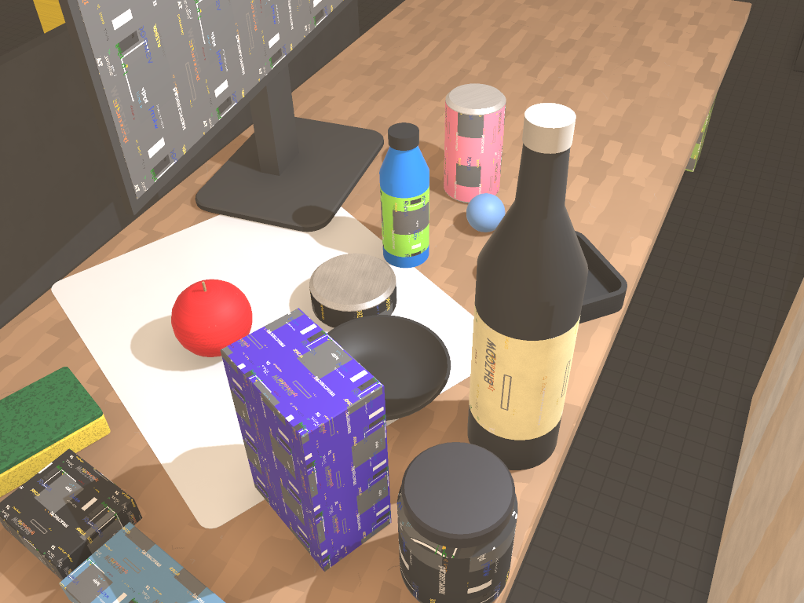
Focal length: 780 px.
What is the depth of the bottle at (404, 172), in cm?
82.8
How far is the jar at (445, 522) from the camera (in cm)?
50.2
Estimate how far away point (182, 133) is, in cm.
71.5
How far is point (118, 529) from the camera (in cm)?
59.2
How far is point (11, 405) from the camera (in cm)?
66.0
